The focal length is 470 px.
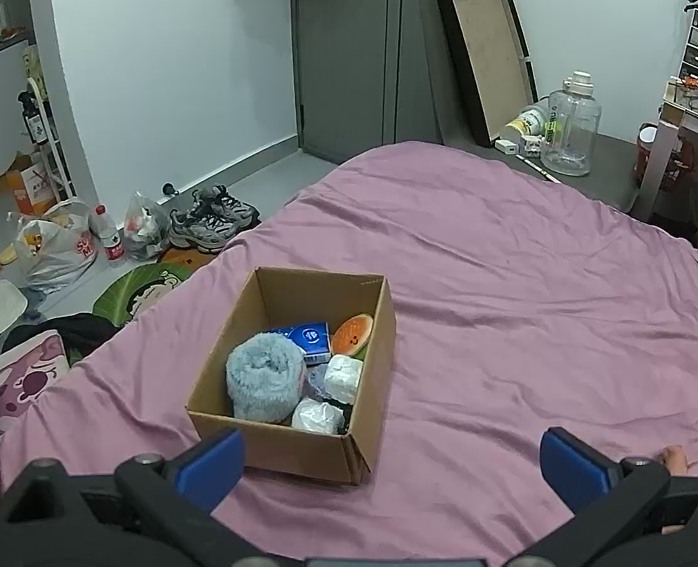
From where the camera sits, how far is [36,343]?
104.2 cm

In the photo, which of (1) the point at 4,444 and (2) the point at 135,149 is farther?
(2) the point at 135,149

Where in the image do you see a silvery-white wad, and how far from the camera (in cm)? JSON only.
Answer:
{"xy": [318, 417], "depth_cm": 40.6}

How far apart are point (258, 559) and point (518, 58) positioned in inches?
52.99

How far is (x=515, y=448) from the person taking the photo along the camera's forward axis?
41.4 centimetres

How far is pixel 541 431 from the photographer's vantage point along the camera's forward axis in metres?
0.419

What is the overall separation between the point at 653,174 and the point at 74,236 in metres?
1.611

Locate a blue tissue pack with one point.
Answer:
(303, 338)

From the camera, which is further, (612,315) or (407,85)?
(407,85)

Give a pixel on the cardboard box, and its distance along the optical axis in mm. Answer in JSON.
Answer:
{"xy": [297, 369], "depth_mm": 445}

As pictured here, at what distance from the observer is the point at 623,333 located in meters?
0.522

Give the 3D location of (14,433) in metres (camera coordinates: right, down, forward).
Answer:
(-0.422, 0.172, 0.456)

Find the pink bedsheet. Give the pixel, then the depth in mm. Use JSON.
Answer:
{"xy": [526, 290], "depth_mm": 599}

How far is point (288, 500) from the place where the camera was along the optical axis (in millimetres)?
398

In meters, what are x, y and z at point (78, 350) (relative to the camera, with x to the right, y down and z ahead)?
(-0.735, 0.164, 1.117)

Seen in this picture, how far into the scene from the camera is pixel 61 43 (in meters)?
1.037

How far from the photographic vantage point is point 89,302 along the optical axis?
4.250ft

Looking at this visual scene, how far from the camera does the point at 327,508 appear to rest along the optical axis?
39.0cm

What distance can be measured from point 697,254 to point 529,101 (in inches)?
27.55

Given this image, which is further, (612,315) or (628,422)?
(612,315)

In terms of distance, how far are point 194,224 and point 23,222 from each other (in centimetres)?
59.1
